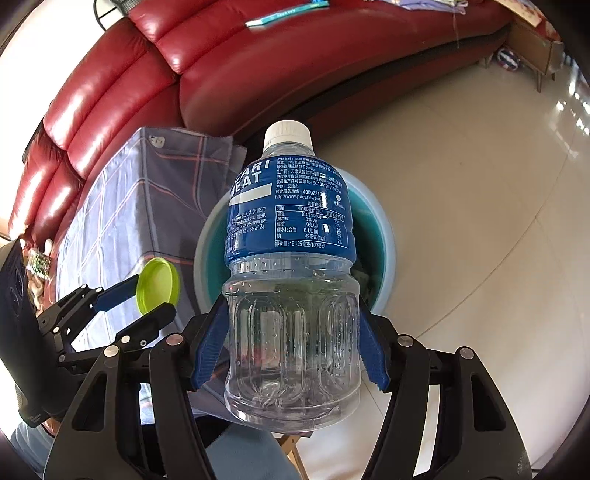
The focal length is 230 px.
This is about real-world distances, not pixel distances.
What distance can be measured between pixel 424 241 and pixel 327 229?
581mm

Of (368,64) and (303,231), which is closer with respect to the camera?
(303,231)

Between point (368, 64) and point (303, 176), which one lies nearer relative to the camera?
point (303, 176)

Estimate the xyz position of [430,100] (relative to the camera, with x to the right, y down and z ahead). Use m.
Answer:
(0.574, -0.566, 0.651)

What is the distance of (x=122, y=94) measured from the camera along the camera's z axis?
618 millimetres

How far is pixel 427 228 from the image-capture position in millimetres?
551

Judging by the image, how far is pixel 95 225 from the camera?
35.3 cm

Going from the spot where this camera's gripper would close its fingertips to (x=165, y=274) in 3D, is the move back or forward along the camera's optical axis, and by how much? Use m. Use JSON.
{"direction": "forward", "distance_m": 0.040}

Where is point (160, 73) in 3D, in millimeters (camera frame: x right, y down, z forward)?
(-531, -693, 636)

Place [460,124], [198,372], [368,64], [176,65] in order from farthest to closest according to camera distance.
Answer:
[176,65] > [460,124] > [368,64] > [198,372]

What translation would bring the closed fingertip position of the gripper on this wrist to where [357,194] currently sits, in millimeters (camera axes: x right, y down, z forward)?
(71, -85, 96)

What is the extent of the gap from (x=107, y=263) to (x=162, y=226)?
0.433ft

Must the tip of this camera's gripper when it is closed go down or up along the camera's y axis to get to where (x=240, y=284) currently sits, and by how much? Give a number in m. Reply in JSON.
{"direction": "up", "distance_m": 0.019}

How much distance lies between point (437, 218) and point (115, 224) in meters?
0.76

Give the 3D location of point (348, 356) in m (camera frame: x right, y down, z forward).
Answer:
(0.027, 0.051, 0.089)

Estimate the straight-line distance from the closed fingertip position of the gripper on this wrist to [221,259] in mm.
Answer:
185

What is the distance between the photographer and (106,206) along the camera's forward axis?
349 millimetres

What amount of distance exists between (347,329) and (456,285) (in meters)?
0.58

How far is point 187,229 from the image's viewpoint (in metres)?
0.34

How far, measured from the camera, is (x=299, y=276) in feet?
0.27

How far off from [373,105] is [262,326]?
2.358 ft

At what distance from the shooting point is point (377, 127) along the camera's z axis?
0.70m

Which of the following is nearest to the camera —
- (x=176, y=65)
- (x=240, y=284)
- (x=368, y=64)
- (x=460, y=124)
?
(x=240, y=284)

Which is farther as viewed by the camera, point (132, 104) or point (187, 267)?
point (132, 104)

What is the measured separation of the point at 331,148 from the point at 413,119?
34.5 centimetres

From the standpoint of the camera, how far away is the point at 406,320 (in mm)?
507

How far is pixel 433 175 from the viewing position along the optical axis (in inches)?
22.89
